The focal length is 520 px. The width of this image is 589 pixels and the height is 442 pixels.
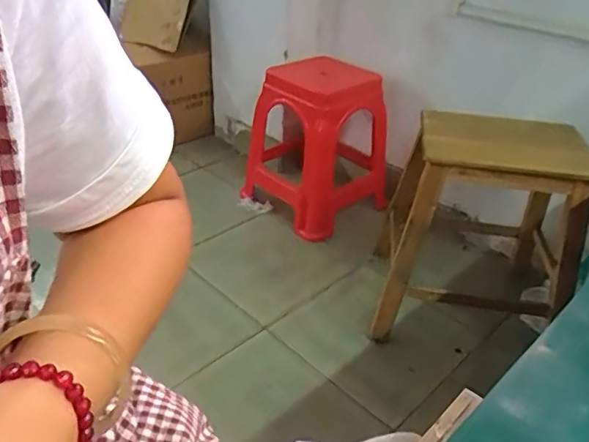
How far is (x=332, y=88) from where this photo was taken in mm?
1468

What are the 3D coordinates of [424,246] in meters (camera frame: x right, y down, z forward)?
(0.404, 0.081, 1.627)

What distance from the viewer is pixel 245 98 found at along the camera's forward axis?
191.6 cm

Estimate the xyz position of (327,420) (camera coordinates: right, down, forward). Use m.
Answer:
(0.070, 0.430, 1.126)

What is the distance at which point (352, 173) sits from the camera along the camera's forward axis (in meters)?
1.767

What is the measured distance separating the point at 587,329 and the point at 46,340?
13.43 inches

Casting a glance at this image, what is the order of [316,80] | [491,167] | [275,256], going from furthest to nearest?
[275,256], [316,80], [491,167]

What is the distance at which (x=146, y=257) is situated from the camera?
1.039 feet

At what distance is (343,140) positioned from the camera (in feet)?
6.139

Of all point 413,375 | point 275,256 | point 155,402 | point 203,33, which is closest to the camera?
point 155,402

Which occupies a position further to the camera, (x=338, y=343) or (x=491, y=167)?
(x=338, y=343)

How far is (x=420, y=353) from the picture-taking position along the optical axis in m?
1.263

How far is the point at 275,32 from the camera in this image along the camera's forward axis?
1.723 meters

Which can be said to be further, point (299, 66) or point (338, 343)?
point (299, 66)

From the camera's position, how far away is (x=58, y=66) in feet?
0.760

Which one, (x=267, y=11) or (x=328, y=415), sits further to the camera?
(x=267, y=11)

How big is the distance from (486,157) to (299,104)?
592mm

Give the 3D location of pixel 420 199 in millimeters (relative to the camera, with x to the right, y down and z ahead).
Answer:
(276, -48, 1150)

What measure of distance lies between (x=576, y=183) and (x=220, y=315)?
88.1 centimetres

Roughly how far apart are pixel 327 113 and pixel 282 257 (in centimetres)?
47.4

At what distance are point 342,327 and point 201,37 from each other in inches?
47.72

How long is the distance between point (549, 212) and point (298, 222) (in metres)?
0.709

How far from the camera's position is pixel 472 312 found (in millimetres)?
1350
